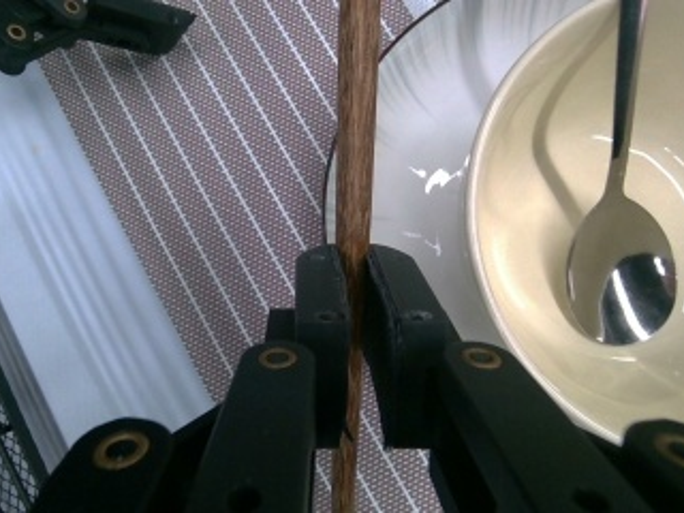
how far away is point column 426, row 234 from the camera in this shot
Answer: About 183 mm from the camera.
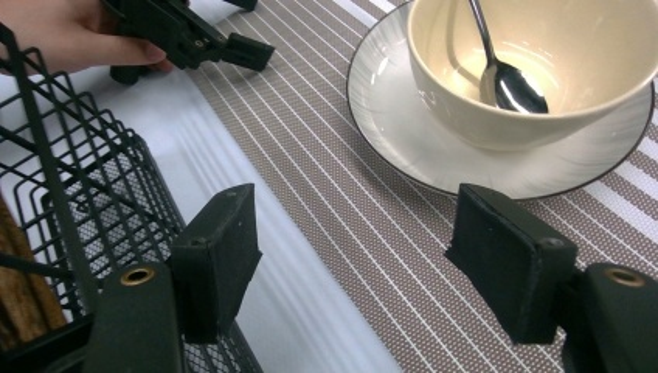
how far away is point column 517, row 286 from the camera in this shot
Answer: About 73 mm from the camera.
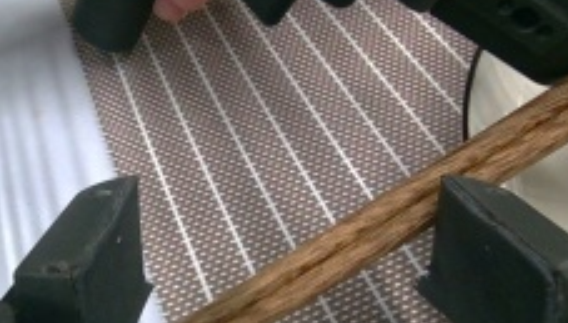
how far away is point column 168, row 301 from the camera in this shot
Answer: About 137 mm from the camera.
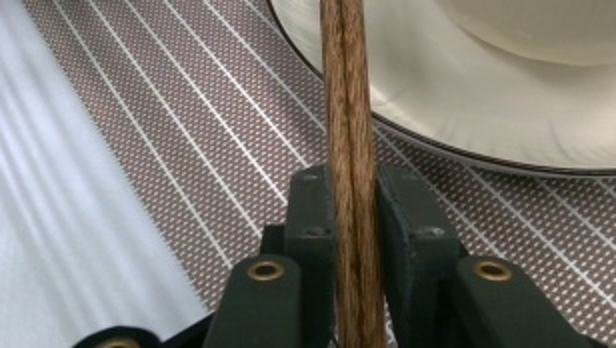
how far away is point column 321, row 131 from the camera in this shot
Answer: About 149 mm from the camera.
